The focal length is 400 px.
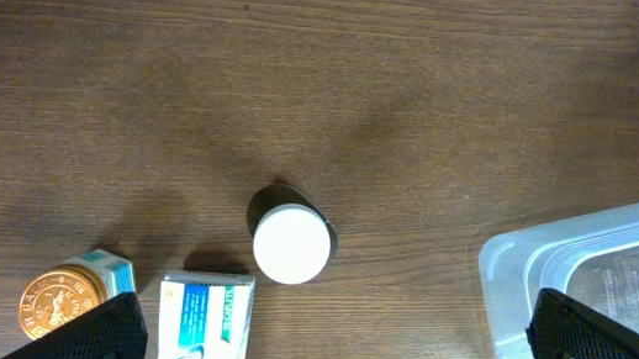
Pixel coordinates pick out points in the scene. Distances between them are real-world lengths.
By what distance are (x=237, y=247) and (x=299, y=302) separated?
2.14 inches

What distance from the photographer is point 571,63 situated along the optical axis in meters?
0.279

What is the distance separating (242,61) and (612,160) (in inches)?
10.78

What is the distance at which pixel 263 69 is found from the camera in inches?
10.52

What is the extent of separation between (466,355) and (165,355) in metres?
0.193

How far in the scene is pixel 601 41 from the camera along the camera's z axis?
28.1cm

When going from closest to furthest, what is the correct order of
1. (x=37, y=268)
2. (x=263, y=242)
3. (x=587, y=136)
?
(x=263, y=242)
(x=37, y=268)
(x=587, y=136)

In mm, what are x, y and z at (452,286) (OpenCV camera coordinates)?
(91, 74, 271)

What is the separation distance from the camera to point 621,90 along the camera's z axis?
11.07 inches

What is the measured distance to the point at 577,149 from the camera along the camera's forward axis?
0.913 feet

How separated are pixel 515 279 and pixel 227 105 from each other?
23.0 centimetres

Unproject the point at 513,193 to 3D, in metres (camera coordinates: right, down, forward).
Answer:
(0.137, 0.010, 0.275)

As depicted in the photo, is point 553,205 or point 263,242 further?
point 553,205

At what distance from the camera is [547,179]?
0.277 m

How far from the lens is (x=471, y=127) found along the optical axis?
274mm

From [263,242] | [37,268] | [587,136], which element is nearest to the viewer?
[263,242]

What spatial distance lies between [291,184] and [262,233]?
11.3 centimetres

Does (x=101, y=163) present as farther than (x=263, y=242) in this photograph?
Yes

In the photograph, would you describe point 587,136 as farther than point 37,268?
Yes

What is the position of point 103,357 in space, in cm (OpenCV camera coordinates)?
(-4.3, 3.6, 8.3)

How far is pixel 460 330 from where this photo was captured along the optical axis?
0.271 meters

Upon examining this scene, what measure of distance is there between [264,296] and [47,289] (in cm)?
11.7

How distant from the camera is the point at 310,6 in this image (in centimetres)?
27.0
